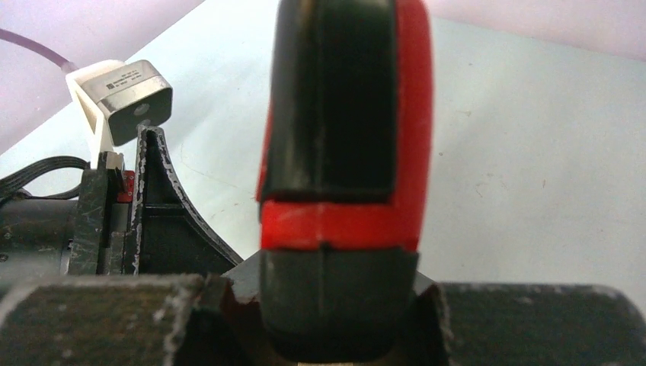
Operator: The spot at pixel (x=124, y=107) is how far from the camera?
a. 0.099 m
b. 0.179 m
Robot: b
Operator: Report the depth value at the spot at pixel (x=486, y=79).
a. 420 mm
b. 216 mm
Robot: a
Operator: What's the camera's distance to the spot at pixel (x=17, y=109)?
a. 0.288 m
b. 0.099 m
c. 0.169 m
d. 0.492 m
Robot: d
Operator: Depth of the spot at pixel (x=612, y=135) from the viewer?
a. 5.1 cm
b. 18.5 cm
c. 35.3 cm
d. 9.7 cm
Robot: c
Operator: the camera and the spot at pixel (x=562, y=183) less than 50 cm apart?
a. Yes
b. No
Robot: a
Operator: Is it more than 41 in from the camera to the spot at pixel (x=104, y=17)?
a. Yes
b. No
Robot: b
